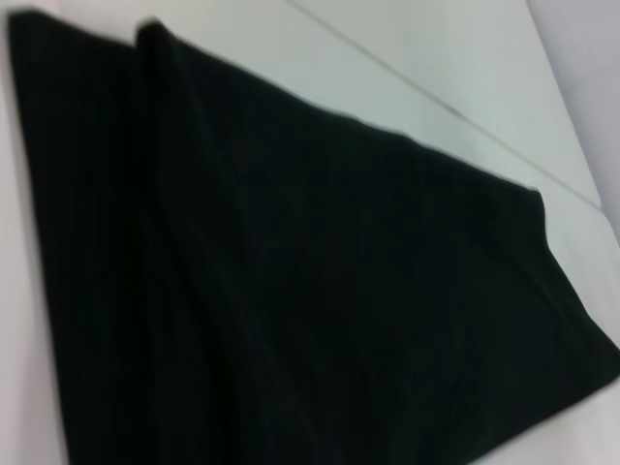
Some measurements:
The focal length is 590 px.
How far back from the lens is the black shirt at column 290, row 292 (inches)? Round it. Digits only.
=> 10
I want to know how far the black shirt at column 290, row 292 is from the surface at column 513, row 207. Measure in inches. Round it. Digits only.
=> 12
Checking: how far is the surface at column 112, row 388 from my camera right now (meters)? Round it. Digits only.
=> 0.19
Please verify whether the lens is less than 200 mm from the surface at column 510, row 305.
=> no
